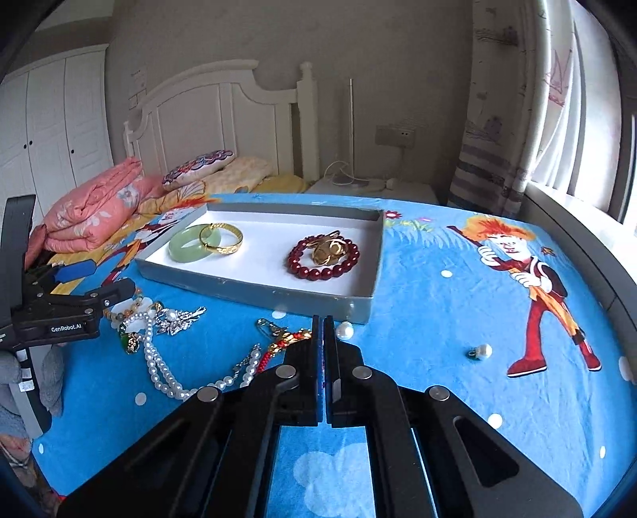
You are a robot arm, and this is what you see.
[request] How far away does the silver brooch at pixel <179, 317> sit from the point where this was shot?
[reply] ~8.0 inches
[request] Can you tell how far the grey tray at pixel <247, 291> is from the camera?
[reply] ~8.3 inches
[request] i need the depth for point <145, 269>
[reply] ~9.8 inches
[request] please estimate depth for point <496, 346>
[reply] ~6.5 inches
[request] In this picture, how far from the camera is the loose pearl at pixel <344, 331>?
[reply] ~7.3 inches
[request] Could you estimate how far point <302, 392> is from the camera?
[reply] ~2.8 inches
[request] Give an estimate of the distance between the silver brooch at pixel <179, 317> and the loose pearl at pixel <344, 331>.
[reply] ~6.1 inches
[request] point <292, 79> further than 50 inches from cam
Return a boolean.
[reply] false
